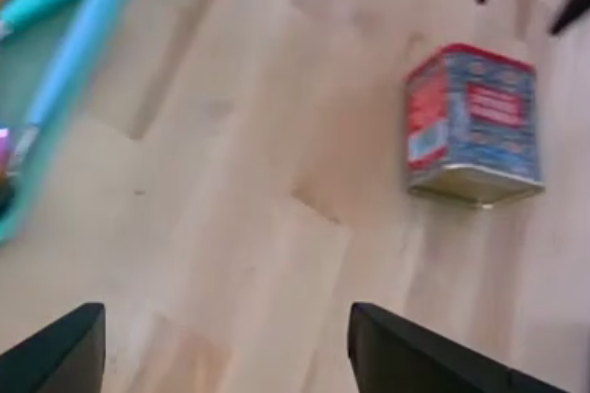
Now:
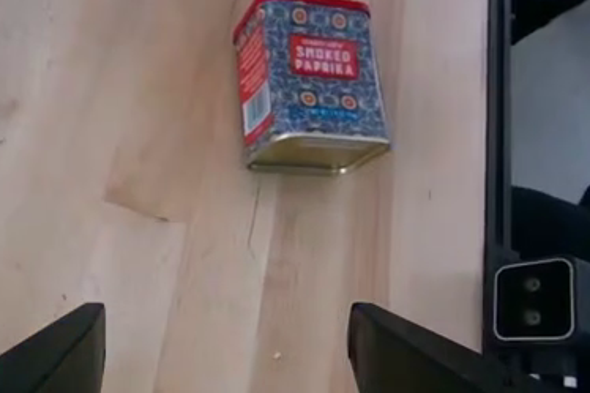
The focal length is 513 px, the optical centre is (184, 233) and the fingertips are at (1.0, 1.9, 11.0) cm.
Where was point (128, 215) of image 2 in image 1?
[308, 212]
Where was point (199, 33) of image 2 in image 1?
[376, 71]
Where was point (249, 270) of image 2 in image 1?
[397, 279]
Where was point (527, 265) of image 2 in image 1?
out of view
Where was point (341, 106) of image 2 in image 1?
[504, 149]
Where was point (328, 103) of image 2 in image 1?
[495, 144]
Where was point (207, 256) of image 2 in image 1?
[365, 260]
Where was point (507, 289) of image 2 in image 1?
out of view
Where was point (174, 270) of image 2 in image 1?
[337, 266]
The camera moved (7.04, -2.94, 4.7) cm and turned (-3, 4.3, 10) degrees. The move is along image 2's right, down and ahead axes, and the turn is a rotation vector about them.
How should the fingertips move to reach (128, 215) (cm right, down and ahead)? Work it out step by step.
Same point in image 1: (308, 212)
Lens distortion: small
Corrected for the turn = (308, 212) rotated by (3, -4.3, -10) degrees = (261, 168)
Parallax in x = 261 - 128 = 133 px
Pixels from centre = 261 - 184 = 77 px
Depth = (focal length × move right - pixels from centre × move ahead) / parallax = (513 × 7.04 - 77 × 4.7) / 133 = (3611.52 - 361.9) / 133 = 3249.62 / 133 = 24.4 cm
Right of the camera = (x - centre x) × depth / focal length = (128 - 184) × 24.4 / 513 = -2.7 cm
Down from the camera = (y - centre y) × depth / focal length = (215 - 233) × 24.4 / 513 = -0.9 cm
From the fingertips = (right, down, depth) - fingertips = (-2.7, -0.9, 24.4) - (1.0, 1.9, 11.0) = (-3.7, -2.8, 13.4) cm
Between the fingers? no
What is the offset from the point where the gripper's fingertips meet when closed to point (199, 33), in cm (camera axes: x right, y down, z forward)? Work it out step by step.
Same point in image 1: (376, 71)
Lens distortion: small
Corrected for the turn = (376, 71) rotated by (3, -4.3, -10) degrees = (304, 17)
Parallax in x = 304 - 199 = 105 px
Pixels from centre = 304 - 184 = 120 px
Depth = (focal length × move right - pixels from centre × move ahead) / parallax = (513 × 7.04 - 120 × 4.7) / 105 = (3611.52 - 564) / 105 = 3047.52 / 105 = 29.0 cm
Right of the camera = (x - centre x) × depth / focal length = (199 - 184) × 29.0 / 513 = 0.8 cm
Down from the camera = (y - centre y) × depth / focal length = (33 - 233) × 29.0 / 513 = -11.3 cm
From the fingertips = (right, down, depth) - fingertips = (0.8, -11.3, 29.0) - (1.0, 1.9, 11.0) = (-0.2, -13.2, 18.0) cm
Between the fingers? no
